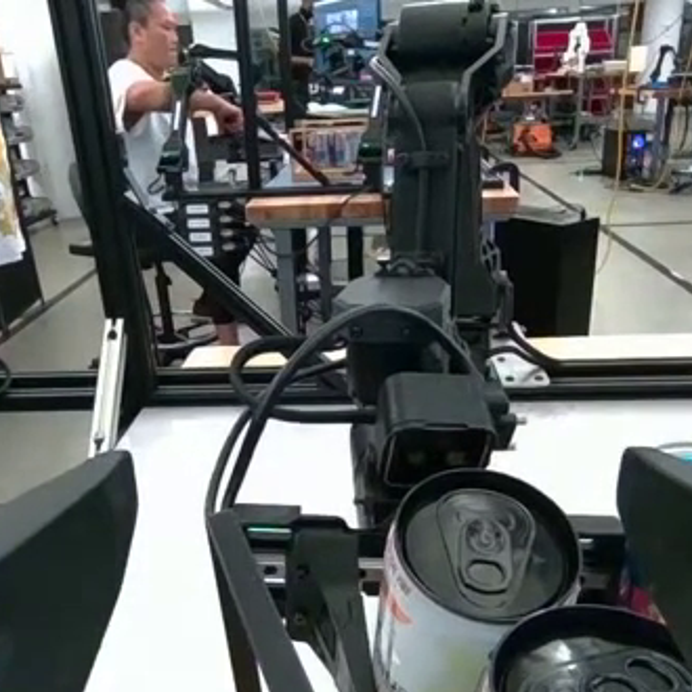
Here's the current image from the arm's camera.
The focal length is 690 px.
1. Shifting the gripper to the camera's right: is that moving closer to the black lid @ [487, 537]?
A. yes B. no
A. yes
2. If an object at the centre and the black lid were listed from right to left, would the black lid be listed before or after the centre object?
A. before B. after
A. before
